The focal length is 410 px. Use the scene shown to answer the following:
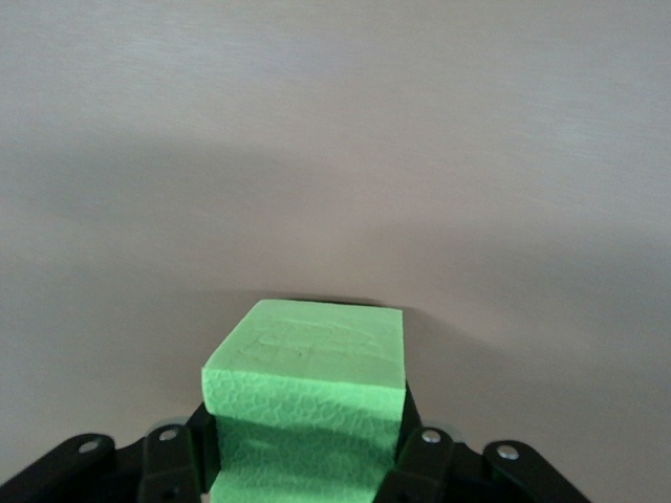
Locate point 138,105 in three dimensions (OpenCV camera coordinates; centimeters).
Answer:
(-8.7, -6.5, 17.5)

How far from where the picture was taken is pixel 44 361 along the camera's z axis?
21.3 centimetres

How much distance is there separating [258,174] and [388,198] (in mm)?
57

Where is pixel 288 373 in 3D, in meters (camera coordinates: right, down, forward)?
(-0.015, 0.034, 0.119)

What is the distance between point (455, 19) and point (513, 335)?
134 millimetres

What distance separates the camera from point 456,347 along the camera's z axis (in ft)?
0.613

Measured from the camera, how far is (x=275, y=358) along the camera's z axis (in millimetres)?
126

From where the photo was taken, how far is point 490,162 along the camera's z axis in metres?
0.166

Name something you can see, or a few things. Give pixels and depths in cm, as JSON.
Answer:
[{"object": "green block", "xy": [306, 403], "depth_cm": 11.8}]

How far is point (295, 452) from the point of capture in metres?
0.123

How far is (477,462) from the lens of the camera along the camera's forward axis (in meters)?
0.111

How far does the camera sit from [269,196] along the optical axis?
17.9 cm

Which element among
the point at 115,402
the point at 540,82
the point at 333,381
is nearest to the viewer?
the point at 333,381

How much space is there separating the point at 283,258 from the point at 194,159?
58 mm

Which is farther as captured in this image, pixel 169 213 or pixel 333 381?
pixel 169 213

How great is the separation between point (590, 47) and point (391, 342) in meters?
0.134

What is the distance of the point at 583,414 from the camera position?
7.43 inches
